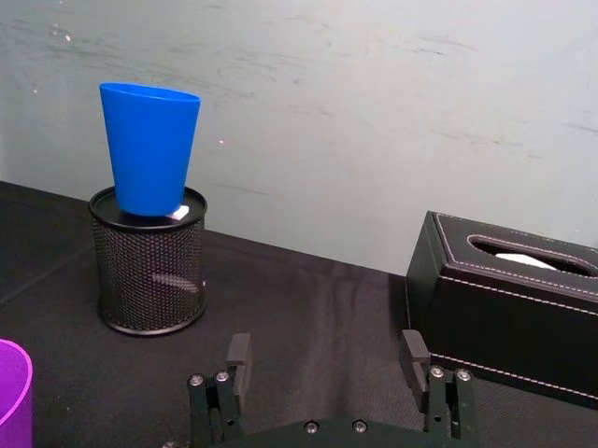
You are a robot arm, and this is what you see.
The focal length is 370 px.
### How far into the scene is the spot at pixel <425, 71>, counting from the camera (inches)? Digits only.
24.6

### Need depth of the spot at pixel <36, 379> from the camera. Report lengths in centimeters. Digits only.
23.4

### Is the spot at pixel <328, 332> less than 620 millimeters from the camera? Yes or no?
yes

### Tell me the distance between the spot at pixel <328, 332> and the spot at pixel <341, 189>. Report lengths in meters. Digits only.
0.441

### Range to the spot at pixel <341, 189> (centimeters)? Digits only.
73.0

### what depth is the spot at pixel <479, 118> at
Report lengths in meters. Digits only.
0.640

